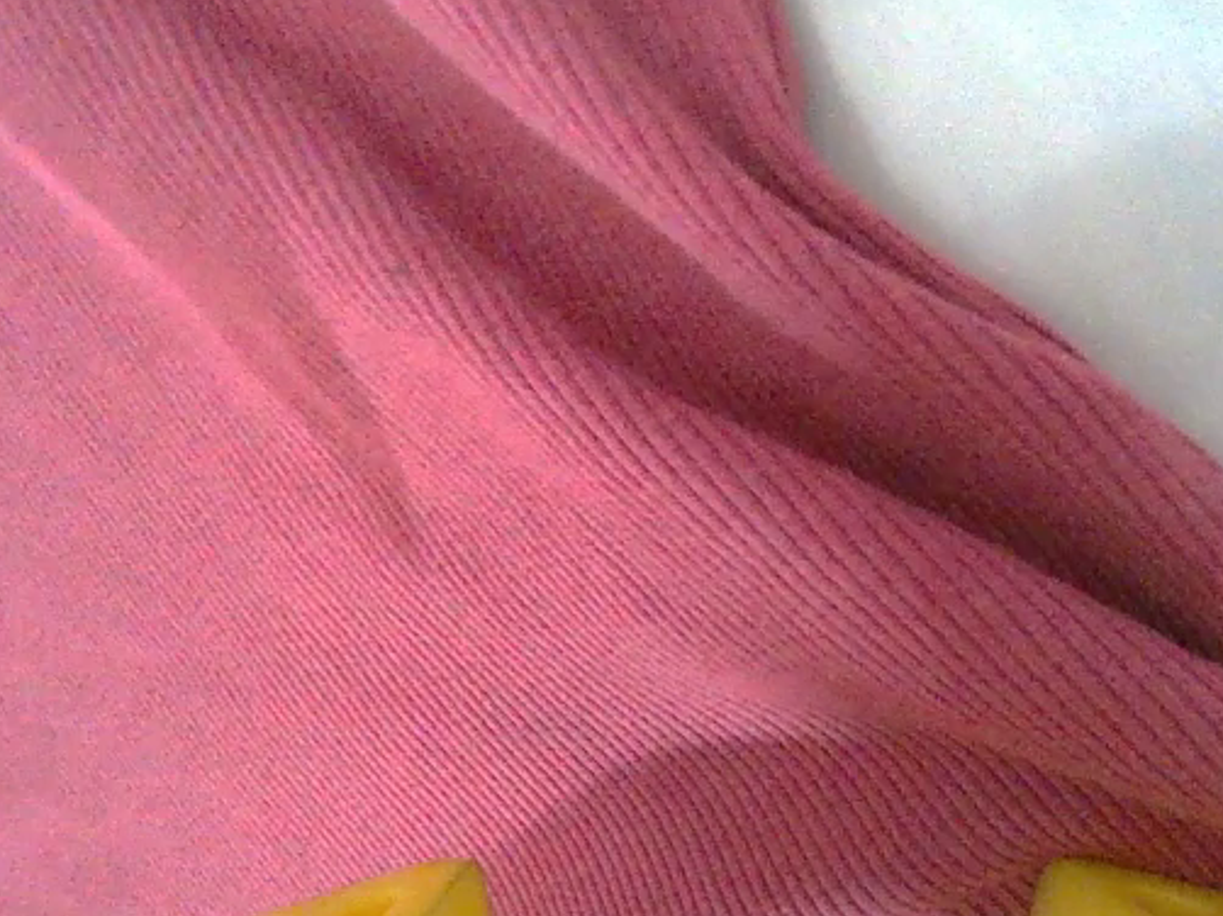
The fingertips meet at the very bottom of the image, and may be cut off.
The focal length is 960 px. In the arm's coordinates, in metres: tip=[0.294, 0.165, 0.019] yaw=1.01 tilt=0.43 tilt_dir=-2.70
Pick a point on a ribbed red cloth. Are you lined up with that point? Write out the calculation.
Ribbed red cloth: at (503, 473)
Spot straight below the gripper: (797, 858)
Error right in the image: about -0.033 m
Error up in the image: about 0.041 m
Image right, in the arm's axes = (cos(yaw), sin(yaw)) = (cos(1.01), sin(1.01)) = (0.532, 0.847)
Image up, in the arm's axes = (-sin(yaw), cos(yaw)) = (-0.847, 0.532)
Move = error right * image right + error up * image up = -0.033 * (0.532, 0.847) + 0.041 * (-0.847, 0.532) = (-0.052, -0.006) m
Target = tip + move = (0.294, 0.165) + (-0.052, -0.006) = (0.242, 0.159) m
Distance to move = sqrt((-0.052)^2 + (-0.006)^2) = 0.052 m
Lined up (within 0.02 m)? 0.052 >= 0.02, so no
